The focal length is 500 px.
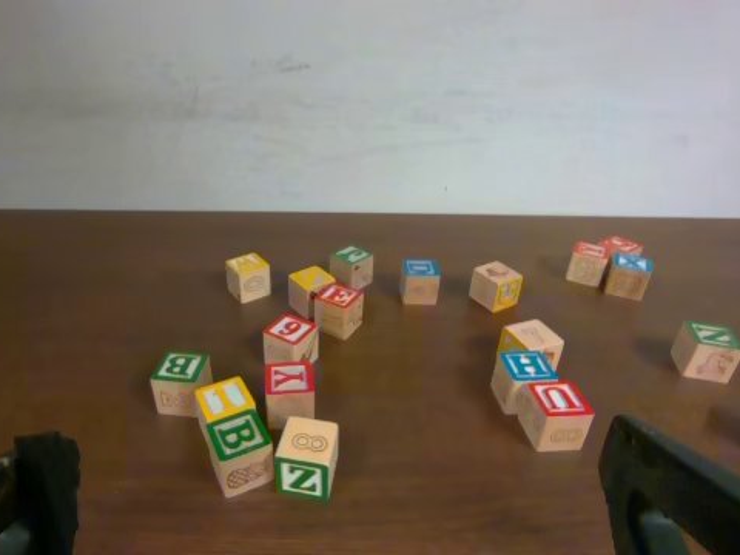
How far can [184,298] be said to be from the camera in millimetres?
441

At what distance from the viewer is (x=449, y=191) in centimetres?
62.0

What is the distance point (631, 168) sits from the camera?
62.2 cm

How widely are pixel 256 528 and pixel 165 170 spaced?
45.4cm

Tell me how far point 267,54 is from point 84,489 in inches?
20.50

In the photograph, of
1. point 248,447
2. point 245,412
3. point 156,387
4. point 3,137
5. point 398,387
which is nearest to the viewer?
point 248,447

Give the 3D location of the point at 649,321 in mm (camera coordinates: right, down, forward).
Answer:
(239, 38, 451)

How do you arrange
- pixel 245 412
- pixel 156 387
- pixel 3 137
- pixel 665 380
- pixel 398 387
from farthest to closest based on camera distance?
pixel 3 137, pixel 665 380, pixel 398 387, pixel 156 387, pixel 245 412

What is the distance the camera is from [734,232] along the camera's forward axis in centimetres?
63.1

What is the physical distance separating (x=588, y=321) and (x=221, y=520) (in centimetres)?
33.6

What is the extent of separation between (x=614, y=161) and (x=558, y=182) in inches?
2.56

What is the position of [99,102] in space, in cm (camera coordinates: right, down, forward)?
(-30.3, -19.6, 53.3)

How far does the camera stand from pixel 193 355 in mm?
327

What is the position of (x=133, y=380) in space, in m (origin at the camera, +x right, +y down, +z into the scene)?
(-0.171, 0.074, 0.347)

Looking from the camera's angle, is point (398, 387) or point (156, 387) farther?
point (398, 387)

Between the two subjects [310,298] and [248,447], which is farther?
[310,298]

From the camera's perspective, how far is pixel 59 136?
0.549 metres

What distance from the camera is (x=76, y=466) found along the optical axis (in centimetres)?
8.5

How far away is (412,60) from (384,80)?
1.38 inches

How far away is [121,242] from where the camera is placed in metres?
0.531

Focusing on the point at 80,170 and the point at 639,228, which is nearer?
the point at 80,170

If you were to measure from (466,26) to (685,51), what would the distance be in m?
0.236

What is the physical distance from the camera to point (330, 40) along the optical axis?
20.53 inches
